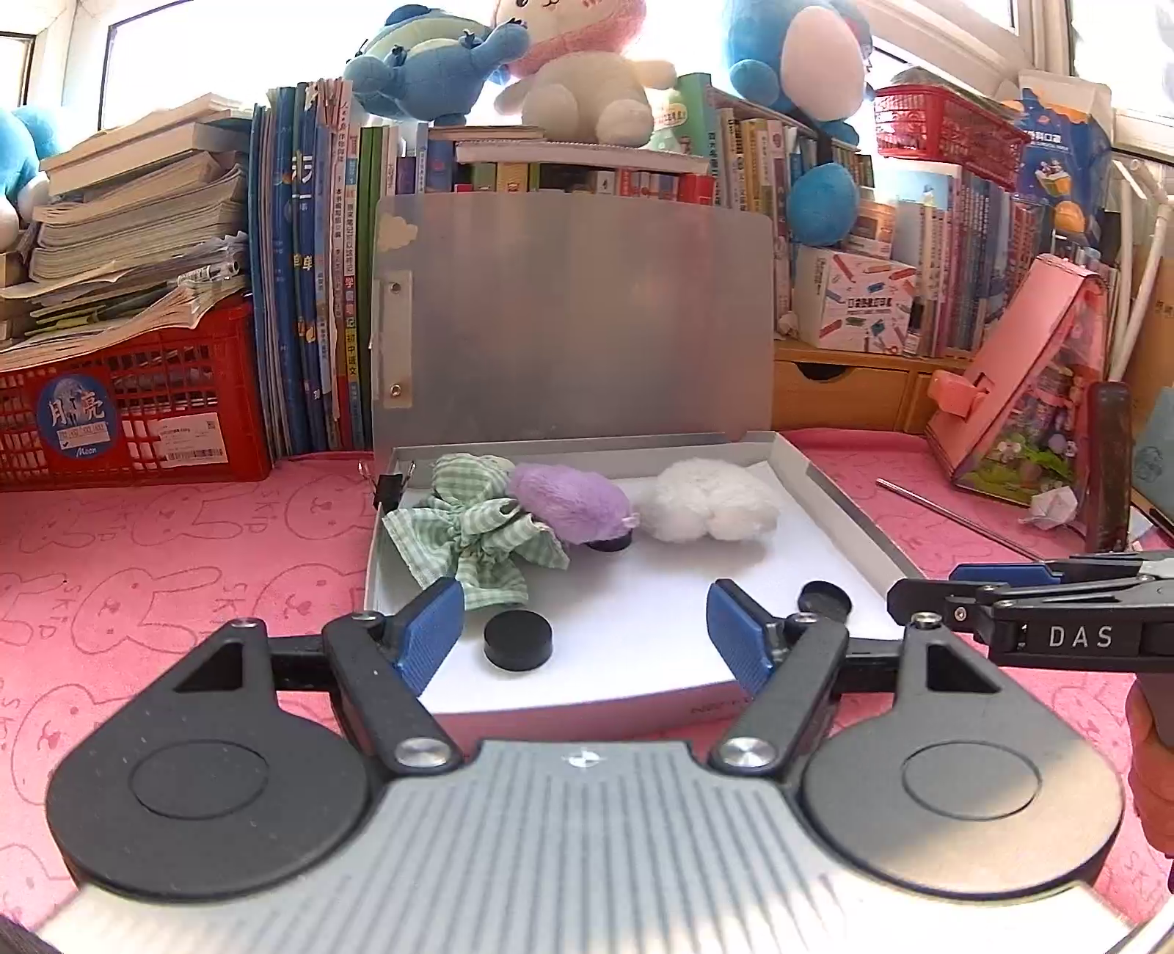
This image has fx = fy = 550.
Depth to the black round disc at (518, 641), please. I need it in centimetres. approx. 25 centimetres
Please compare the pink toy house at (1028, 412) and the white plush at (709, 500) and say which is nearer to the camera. the white plush
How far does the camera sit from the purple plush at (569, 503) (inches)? approx. 11 inches
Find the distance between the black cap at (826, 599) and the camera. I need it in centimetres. approx. 29 centimetres
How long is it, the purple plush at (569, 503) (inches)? approx. 3 inches
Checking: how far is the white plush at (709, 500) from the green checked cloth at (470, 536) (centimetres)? approx. 14 centimetres
